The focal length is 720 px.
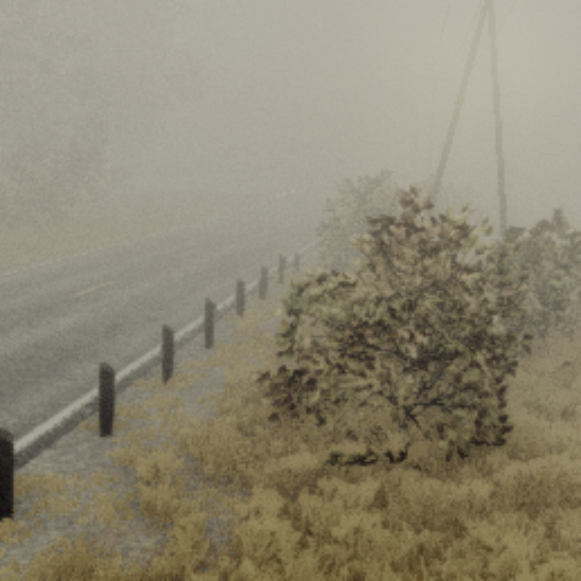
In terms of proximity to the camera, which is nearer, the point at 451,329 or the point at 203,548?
the point at 203,548

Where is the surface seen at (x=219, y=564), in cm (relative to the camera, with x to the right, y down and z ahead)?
(-59, 270, 790)

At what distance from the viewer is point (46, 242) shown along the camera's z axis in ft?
107

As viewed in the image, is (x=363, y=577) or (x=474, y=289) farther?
(x=474, y=289)

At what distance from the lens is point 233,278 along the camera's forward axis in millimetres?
24061

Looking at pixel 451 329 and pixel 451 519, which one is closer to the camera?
pixel 451 519

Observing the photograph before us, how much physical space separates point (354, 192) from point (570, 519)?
19915 mm

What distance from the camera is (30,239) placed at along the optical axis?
103ft

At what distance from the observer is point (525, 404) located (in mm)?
12504

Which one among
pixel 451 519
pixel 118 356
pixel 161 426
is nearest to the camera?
pixel 451 519

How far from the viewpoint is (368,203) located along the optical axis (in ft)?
83.1

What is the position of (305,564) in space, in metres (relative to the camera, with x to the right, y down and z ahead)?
(0.23, 2.57, 7.31)

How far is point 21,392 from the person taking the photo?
42.6 ft

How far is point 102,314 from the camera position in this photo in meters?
18.4

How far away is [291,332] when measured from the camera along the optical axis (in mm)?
10405

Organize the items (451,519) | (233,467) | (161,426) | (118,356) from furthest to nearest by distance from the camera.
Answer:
(118,356) → (161,426) → (233,467) → (451,519)

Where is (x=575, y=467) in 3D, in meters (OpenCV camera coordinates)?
(3.69, 2.29, 8.97)

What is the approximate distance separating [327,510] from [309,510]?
34 cm

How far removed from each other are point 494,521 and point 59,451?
6019 mm

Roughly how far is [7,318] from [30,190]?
1973 cm
